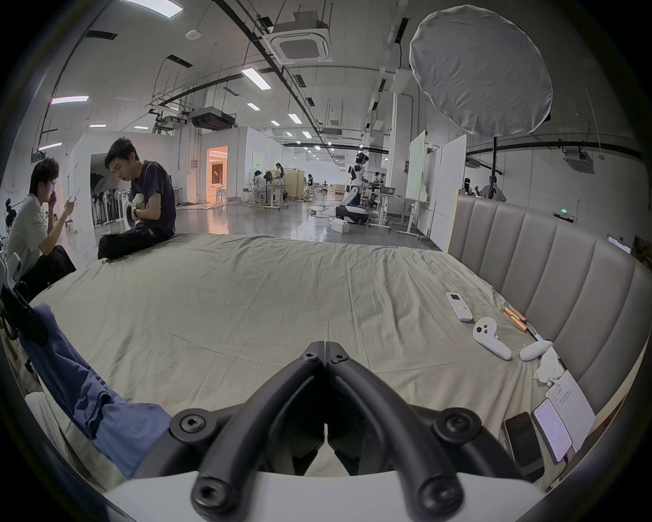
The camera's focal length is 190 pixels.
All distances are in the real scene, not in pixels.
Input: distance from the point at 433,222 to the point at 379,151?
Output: Just about 456.2 cm.
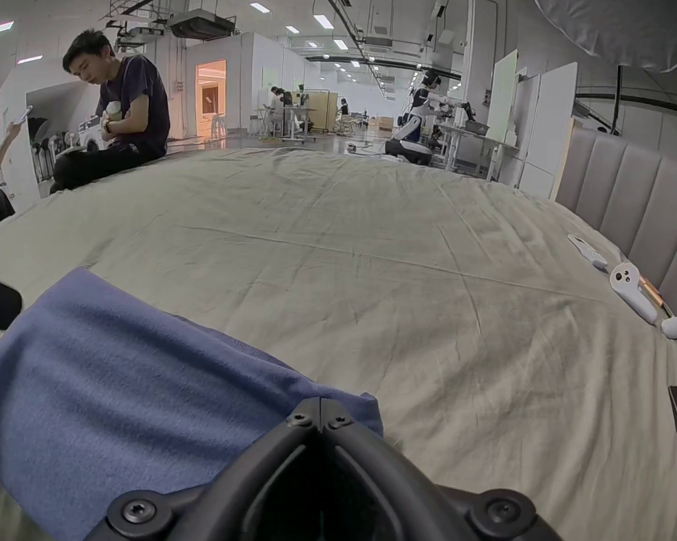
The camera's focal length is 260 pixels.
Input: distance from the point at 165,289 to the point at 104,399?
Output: Just about 11.6 cm.
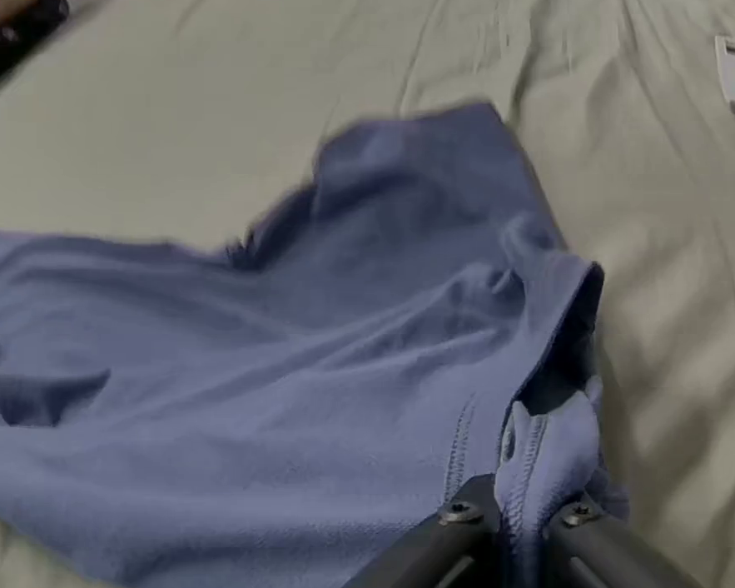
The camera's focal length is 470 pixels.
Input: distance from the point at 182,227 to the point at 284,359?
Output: Just about 17.8 cm.
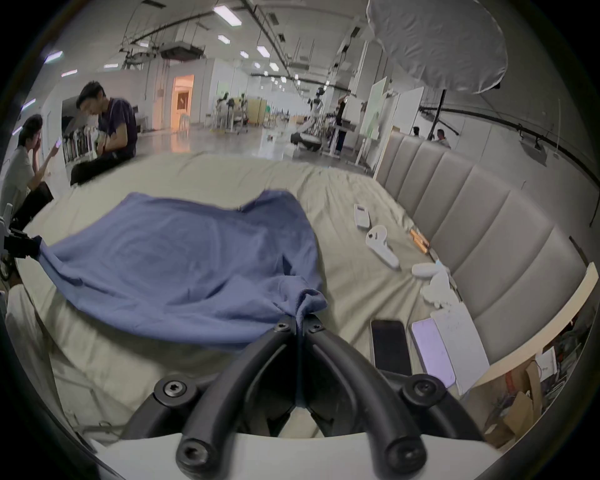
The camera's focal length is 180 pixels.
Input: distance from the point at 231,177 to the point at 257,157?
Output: Just about 30.0 cm.
